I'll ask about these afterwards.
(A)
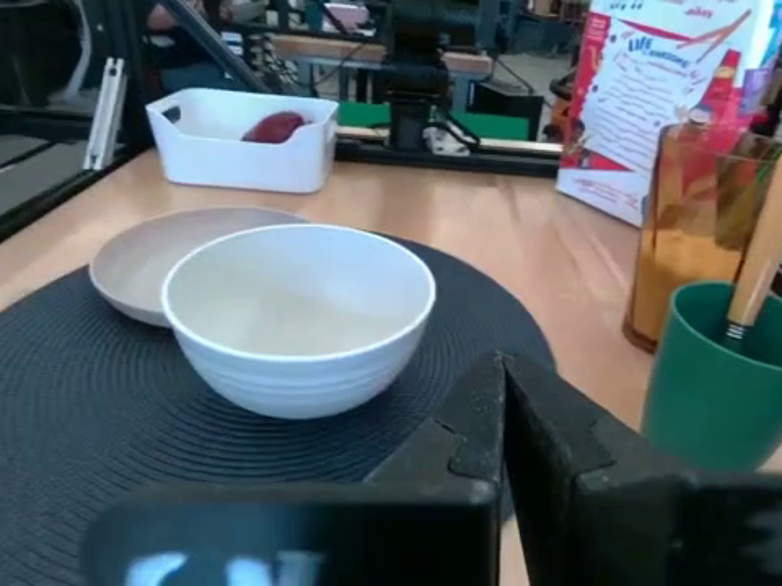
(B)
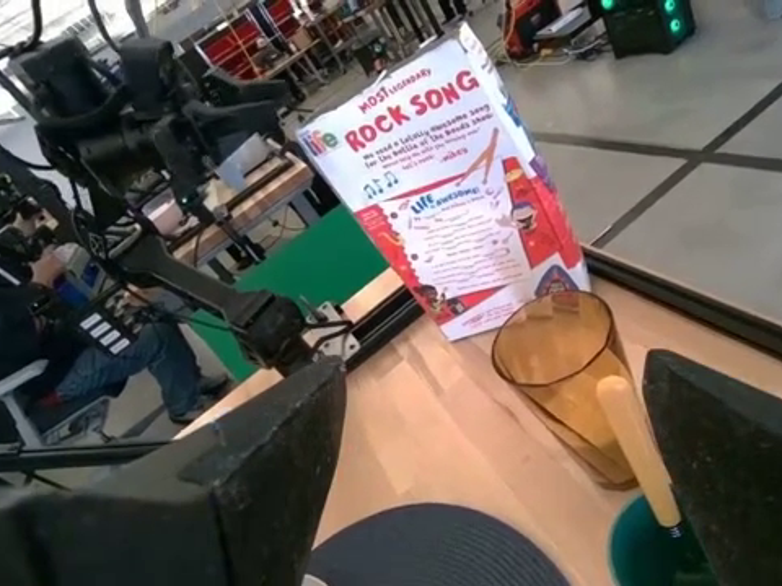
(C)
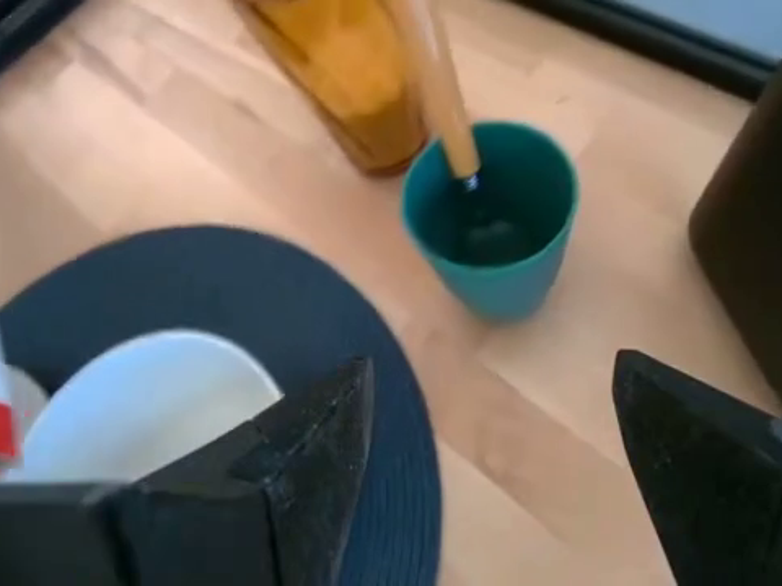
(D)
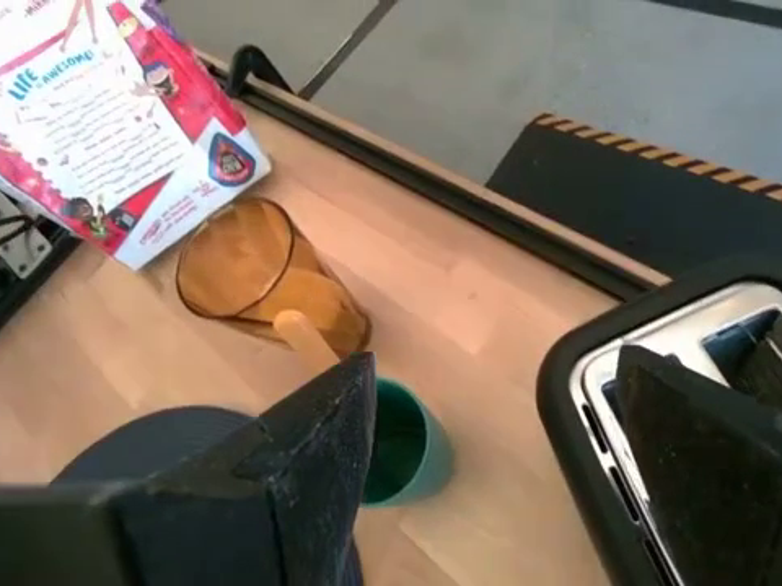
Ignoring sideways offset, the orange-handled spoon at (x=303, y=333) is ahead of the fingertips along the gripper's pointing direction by eighteen centimetres.
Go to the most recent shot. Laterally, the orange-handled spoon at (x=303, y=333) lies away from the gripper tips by nine centimetres to the left.
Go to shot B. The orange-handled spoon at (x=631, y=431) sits twenty-two centimetres from the gripper's fingertips.
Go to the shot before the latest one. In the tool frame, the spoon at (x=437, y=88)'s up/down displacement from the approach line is six centimetres up.
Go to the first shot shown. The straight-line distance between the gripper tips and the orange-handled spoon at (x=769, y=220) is twenty-four centimetres.
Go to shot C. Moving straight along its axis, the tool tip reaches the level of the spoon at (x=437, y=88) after fifteen centimetres.
